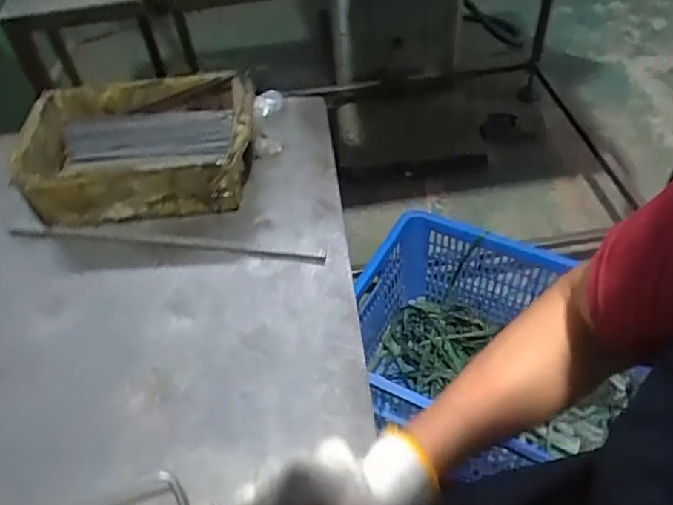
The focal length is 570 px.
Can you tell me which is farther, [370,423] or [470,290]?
[470,290]

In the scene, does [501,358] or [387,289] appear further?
[387,289]

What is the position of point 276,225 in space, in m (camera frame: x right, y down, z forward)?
(-0.064, -0.029, 0.611)

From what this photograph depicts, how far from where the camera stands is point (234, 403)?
0.481 m

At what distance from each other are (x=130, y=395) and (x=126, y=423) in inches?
0.91

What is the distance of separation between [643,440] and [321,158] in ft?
1.542

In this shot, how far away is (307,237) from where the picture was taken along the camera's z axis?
1.955ft

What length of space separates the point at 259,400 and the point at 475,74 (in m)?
1.239

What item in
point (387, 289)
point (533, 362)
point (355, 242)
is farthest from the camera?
point (355, 242)

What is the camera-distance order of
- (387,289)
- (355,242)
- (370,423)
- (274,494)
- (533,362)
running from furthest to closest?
(355,242)
(387,289)
(370,423)
(533,362)
(274,494)

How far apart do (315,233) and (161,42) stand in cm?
164.3

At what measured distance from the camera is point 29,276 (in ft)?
1.903

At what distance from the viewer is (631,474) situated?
0.963 feet

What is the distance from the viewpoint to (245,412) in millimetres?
475

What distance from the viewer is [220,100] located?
684mm

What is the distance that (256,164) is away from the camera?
0.684 metres

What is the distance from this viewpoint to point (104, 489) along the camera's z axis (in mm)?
446

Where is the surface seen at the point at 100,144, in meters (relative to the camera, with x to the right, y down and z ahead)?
(-0.276, -0.126, 0.660)

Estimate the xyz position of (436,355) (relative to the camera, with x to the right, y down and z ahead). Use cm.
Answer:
(21.5, 22.1, 121.5)

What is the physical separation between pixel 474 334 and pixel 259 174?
0.737m

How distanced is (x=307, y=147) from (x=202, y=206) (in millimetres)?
148

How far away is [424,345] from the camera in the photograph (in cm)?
124.3

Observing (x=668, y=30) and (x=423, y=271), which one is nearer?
(x=423, y=271)
